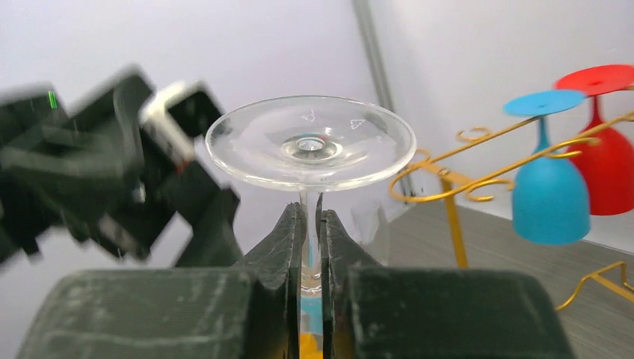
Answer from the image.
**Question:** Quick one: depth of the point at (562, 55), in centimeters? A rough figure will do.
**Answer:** 51

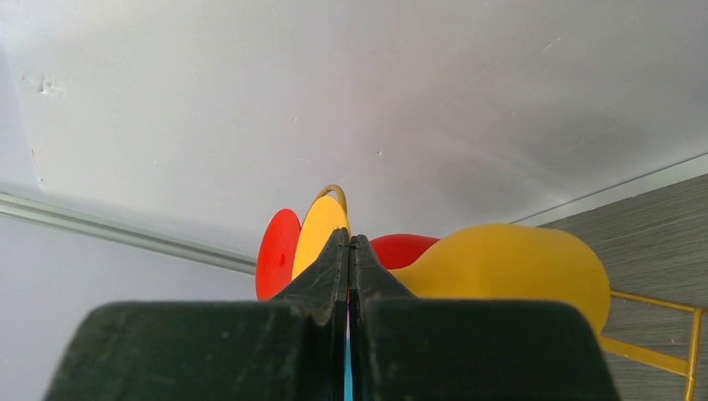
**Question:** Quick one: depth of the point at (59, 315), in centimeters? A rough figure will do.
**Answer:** 59

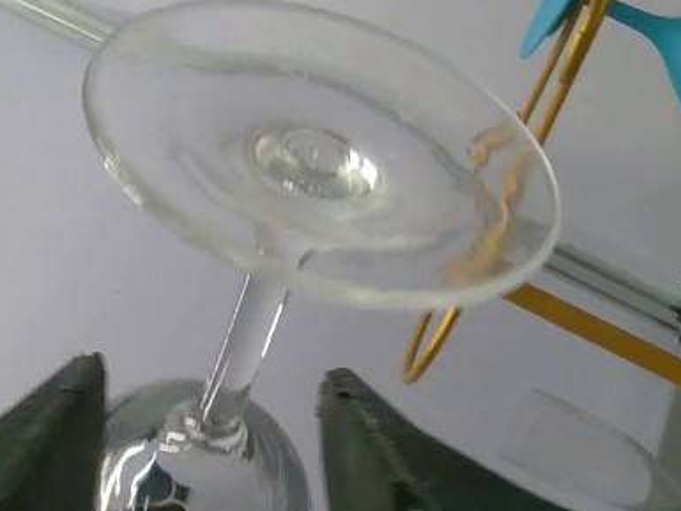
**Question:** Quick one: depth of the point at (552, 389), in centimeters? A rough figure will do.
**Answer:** 88

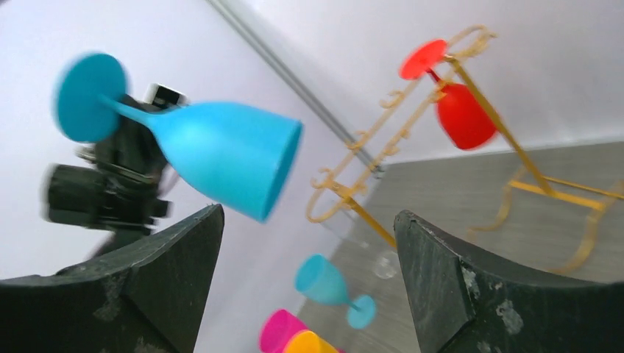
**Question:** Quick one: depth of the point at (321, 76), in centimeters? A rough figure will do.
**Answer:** 87

